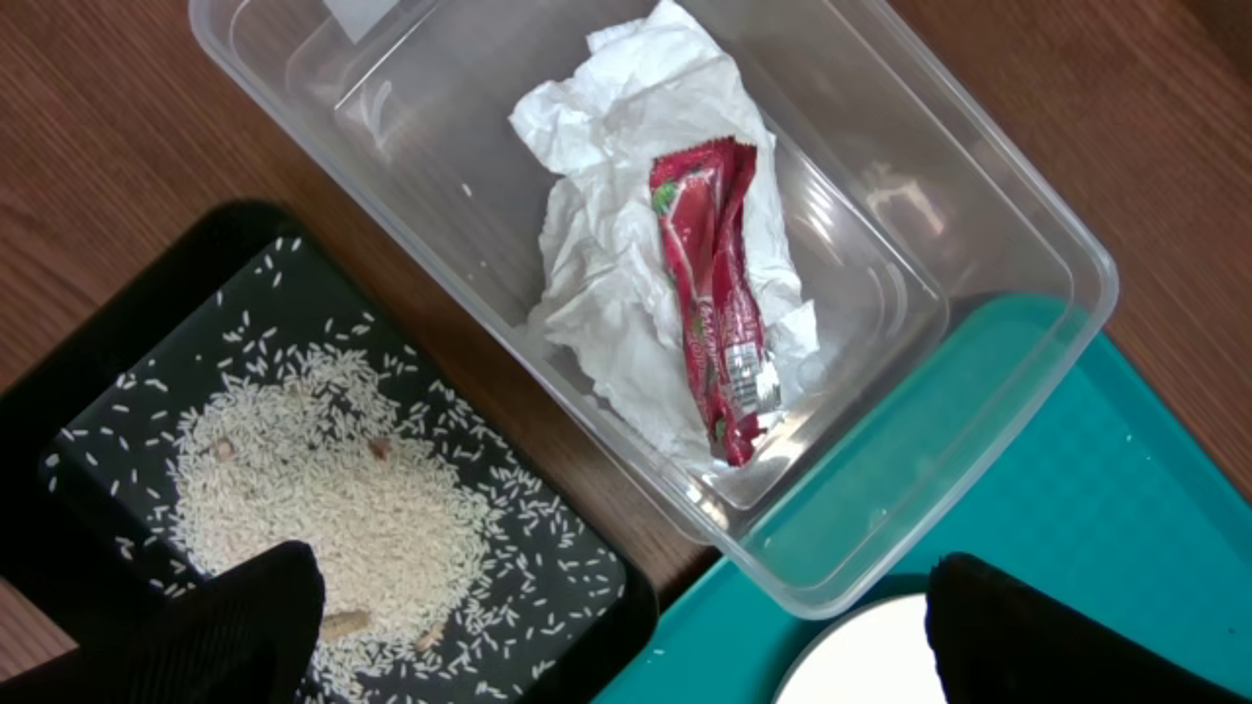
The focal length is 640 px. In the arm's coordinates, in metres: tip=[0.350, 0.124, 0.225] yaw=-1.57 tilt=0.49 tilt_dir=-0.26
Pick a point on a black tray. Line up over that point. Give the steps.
Black tray: at (145, 352)
Where the gripper would land: (565, 425)
Offset right in the picture: about -0.199 m
Offset up in the picture: about 0.034 m
Picture right, in the arm's axes = (cos(yaw), sin(yaw)) = (cos(-1.57), sin(-1.57)) = (0.001, -1.000)
Picture up, in the arm's axes = (-sin(yaw), cos(yaw)) = (1.000, 0.001)
Move = offset right * picture right + offset up * picture up = -0.199 * (0.001, -1.000) + 0.034 * (1.000, 0.001) = (0.034, 0.199) m
Target = tip + move = (0.350, 0.124) + (0.034, 0.199) = (0.384, 0.323) m
Distance to move = sqrt(0.034^2 + 0.199^2) = 0.202 m
Already lined up (within 0.02 m)? 0.202 >= 0.02, so no
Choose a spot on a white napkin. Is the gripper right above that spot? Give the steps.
White napkin: at (654, 98)
Where the gripper would land: (565, 425)
Offset right in the picture: about 0.037 m
Offset up in the picture: about 0.153 m
Picture right, in the arm's axes = (cos(yaw), sin(yaw)) = (cos(-1.57), sin(-1.57)) = (0.001, -1.000)
Picture up, in the arm's axes = (-sin(yaw), cos(yaw)) = (1.000, 0.001)
Move = offset right * picture right + offset up * picture up = 0.037 * (0.001, -1.000) + 0.153 * (1.000, 0.001) = (0.153, -0.037) m
Target = tip + move = (0.350, 0.124) + (0.153, -0.037) = (0.503, 0.087) m
Distance to move = sqrt(0.153^2 + (-0.037)^2) = 0.157 m
Lined up (within 0.02 m)? 0.157 >= 0.02, so no
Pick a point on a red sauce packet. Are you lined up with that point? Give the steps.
Red sauce packet: at (701, 176)
Where the gripper would land: (565, 425)
Offset right in the picture: about 0.055 m
Offset up in the picture: about 0.113 m
Picture right, in the arm's axes = (cos(yaw), sin(yaw)) = (cos(-1.57), sin(-1.57)) = (0.001, -1.000)
Picture up, in the arm's axes = (-sin(yaw), cos(yaw)) = (1.000, 0.001)
Move = offset right * picture right + offset up * picture up = 0.055 * (0.001, -1.000) + 0.113 * (1.000, 0.001) = (0.113, -0.055) m
Target = tip + move = (0.350, 0.124) + (0.113, -0.055) = (0.463, 0.069) m
Distance to move = sqrt(0.113^2 + (-0.055)^2) = 0.126 m
Lined up (within 0.02 m)? 0.126 >= 0.02, so no
